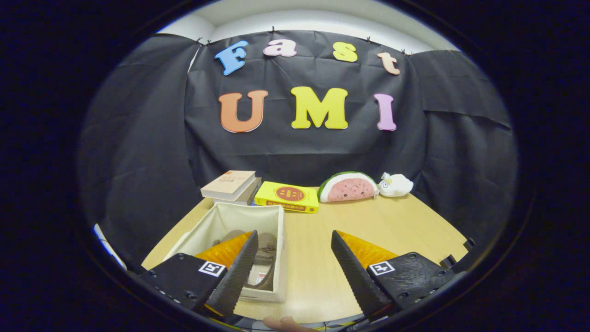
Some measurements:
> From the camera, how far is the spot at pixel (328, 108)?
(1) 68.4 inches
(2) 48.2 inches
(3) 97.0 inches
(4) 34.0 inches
4
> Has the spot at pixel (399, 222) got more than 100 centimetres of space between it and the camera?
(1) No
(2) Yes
1
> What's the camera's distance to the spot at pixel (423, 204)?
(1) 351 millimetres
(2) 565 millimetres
2
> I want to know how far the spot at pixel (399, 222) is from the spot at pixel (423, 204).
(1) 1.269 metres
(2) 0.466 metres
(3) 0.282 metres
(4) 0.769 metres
3
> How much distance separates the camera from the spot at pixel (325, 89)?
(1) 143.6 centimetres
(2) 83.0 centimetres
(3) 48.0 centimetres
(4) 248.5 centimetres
2
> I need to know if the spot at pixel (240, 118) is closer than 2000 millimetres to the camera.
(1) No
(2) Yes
2
